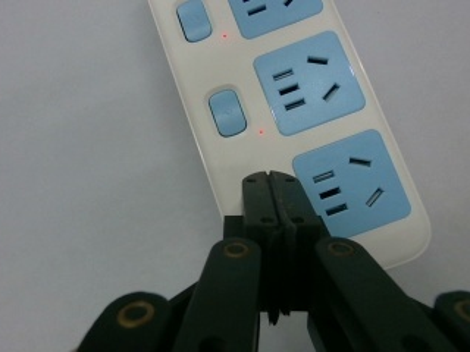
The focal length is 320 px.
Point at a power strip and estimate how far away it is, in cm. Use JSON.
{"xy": [284, 113], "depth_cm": 12.1}
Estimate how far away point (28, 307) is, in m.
0.15
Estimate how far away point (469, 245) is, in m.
0.14
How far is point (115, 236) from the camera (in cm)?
15.1
